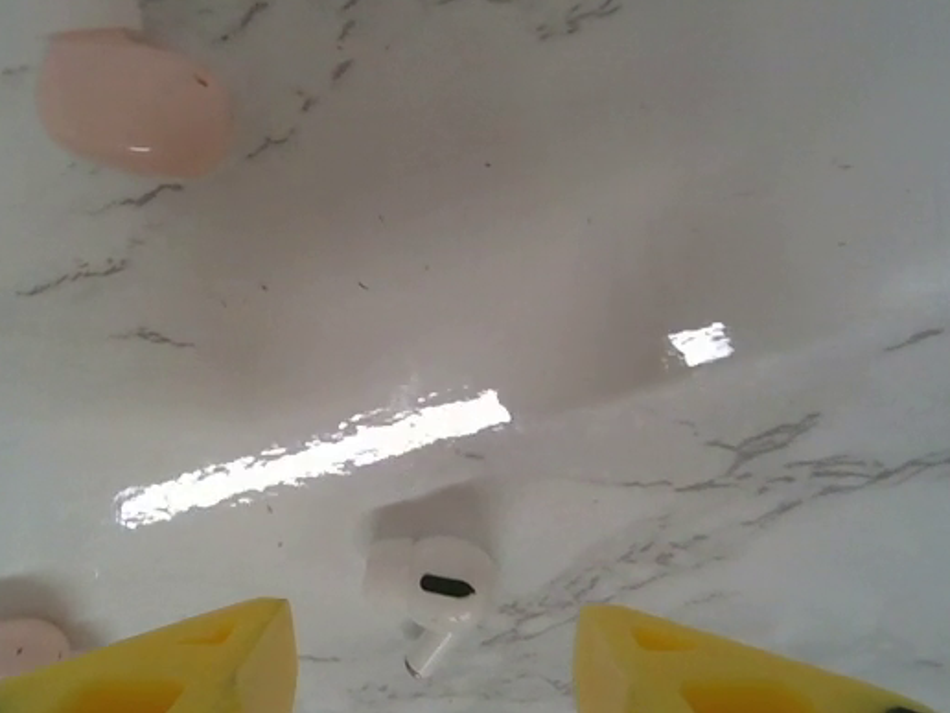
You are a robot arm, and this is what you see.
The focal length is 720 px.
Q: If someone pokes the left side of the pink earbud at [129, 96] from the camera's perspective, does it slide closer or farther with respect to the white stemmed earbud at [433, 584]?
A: closer
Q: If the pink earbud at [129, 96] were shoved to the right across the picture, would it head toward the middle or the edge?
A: the middle
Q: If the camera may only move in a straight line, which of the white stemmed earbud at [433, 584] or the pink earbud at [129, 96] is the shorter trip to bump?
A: the pink earbud
